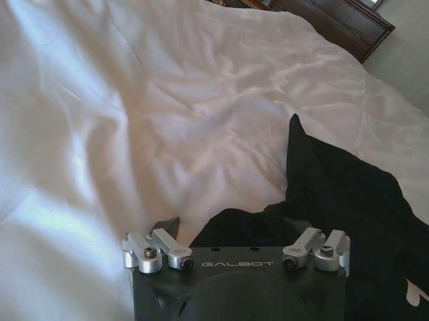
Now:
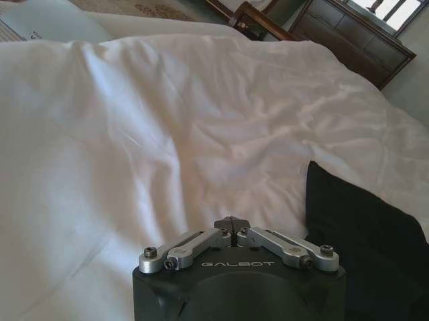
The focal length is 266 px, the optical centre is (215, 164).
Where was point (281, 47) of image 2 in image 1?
[255, 14]
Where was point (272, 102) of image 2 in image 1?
[242, 65]
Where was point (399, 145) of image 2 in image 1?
[377, 110]
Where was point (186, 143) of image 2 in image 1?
[139, 100]
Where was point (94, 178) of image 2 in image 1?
[15, 131]
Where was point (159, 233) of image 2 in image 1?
[93, 190]
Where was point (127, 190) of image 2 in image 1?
[59, 144]
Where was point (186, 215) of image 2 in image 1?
[132, 171]
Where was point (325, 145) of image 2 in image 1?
[300, 107]
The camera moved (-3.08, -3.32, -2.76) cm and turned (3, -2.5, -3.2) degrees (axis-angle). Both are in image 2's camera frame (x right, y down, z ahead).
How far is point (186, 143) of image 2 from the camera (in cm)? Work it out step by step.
In image 1: (139, 100)
Lens distortion: small
With the camera's turn undone = (139, 100) rotated by (-3, 2.5, 3.2) degrees = (155, 111)
Shift in y = 111 - 143 = -32 px
Pixels from centre = 111 - 164 = -53 px
Depth = (focal length * move down - pixels from centre * move ahead) / shift = (266 * (-3.32) - (-53) * (-2.76)) / (-32) = (-883.12 - 146.28) / (-32) = -1029.4 / (-32) = 32.2 cm
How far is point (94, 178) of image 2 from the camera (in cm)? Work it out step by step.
In image 1: (15, 131)
Lens distortion: small
With the camera's turn undone = (15, 131) rotated by (-3, 2.5, 3.2) degrees = (35, 135)
Shift in x = 35 - 94 = -59 px
Pixels from centre = 35 - 215 = -180 px
Depth = (focal length * move right - pixels from centre * move ahead) / shift = (266 * (-3.08) - (-180) * (-2.76)) / (-59) = (-819.28 - 496.8) / (-59) = -1316.08 / (-59) = 22.3 cm
